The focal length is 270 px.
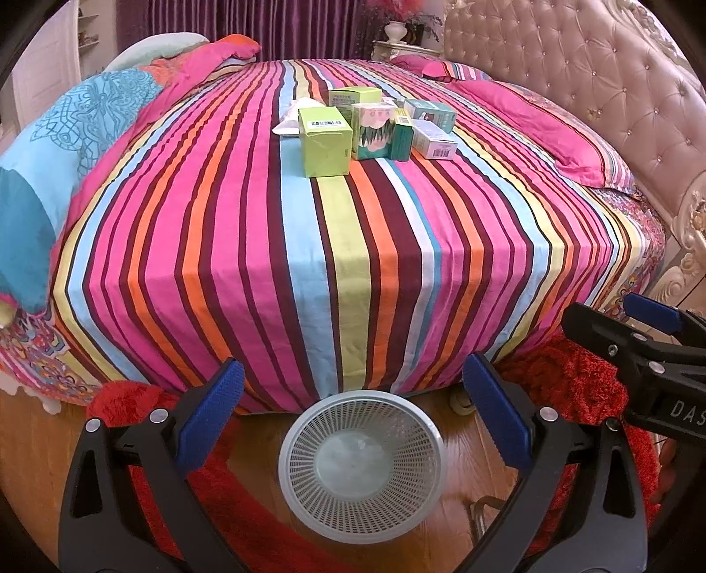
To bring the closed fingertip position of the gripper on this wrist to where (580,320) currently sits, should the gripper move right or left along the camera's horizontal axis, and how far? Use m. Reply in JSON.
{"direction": "right", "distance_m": 0.107}

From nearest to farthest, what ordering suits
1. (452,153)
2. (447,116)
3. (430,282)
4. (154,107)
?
(430,282) < (452,153) < (447,116) < (154,107)

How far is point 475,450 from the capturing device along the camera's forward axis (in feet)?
1.76

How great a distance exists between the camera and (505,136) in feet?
1.57

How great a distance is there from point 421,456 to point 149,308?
17.89 inches

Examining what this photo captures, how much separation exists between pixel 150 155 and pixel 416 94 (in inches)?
26.50

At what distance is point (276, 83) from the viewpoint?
58.8 centimetres

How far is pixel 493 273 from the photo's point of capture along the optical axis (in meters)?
0.26

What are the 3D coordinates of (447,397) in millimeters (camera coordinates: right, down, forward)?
(241, 284, 621)

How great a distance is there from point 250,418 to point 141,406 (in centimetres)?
43.3

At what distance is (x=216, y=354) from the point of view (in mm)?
254

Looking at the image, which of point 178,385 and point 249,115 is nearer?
point 178,385

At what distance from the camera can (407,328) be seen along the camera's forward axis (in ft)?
0.94

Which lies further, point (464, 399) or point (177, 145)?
point (464, 399)

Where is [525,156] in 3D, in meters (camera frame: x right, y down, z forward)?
(0.349, -0.262, 0.418)

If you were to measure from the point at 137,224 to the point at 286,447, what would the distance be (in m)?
0.35

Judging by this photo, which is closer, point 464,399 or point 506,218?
point 506,218

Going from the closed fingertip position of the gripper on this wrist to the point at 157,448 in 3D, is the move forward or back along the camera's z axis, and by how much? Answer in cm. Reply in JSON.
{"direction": "back", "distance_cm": 8.3}

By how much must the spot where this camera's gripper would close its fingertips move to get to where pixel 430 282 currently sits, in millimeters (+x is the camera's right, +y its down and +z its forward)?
(74, -39, 118)

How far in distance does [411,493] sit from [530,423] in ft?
1.42

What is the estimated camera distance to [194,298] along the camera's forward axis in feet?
0.69

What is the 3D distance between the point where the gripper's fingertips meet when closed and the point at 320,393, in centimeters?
26.4

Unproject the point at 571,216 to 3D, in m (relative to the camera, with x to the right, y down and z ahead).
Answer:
(0.336, -0.108, 0.306)

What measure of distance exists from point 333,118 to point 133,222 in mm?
249

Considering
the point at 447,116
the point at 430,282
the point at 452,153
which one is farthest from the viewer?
the point at 447,116

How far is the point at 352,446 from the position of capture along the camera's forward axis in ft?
1.74

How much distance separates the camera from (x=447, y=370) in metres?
0.41
